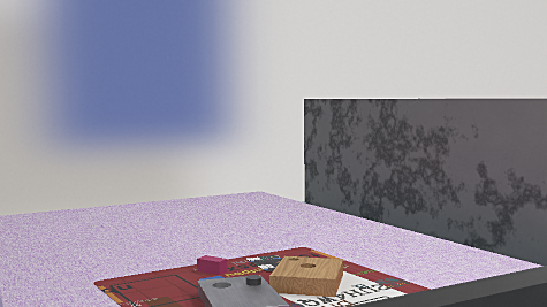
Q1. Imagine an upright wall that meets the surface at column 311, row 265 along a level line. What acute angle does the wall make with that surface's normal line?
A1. 3 deg

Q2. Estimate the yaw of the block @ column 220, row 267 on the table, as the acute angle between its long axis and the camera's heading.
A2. 60 deg

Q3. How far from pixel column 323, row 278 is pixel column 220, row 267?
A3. 18 centimeters

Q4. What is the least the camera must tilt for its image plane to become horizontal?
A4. 85 deg

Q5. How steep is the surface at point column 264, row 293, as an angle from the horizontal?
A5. 0 deg

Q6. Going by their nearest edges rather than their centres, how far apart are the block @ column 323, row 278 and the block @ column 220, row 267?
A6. 8 centimeters

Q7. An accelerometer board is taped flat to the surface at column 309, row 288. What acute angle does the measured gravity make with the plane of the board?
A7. 0 deg

